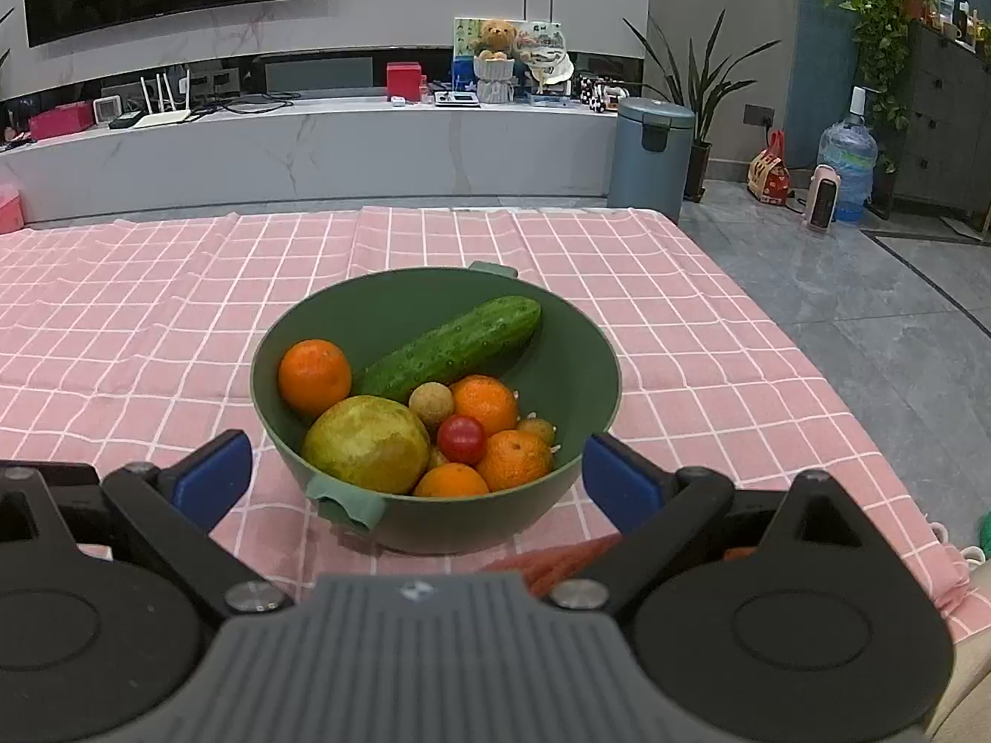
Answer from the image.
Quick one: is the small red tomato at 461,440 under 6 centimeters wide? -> yes
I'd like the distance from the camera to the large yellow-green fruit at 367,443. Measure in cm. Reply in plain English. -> From the viewpoint of this photo, the large yellow-green fruit at 367,443 is 26.8 centimeters away.
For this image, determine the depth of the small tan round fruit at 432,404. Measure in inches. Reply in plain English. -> The small tan round fruit at 432,404 is at a depth of 12.1 inches.
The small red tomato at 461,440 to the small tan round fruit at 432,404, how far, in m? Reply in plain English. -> Between the small red tomato at 461,440 and the small tan round fruit at 432,404, the distance is 0.031 meters.
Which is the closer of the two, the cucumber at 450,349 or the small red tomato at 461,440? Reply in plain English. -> Between the cucumber at 450,349 and the small red tomato at 461,440, the one that comes first in depth is the small red tomato.
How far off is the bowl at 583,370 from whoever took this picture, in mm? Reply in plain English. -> The depth of the bowl at 583,370 is 318 millimeters.
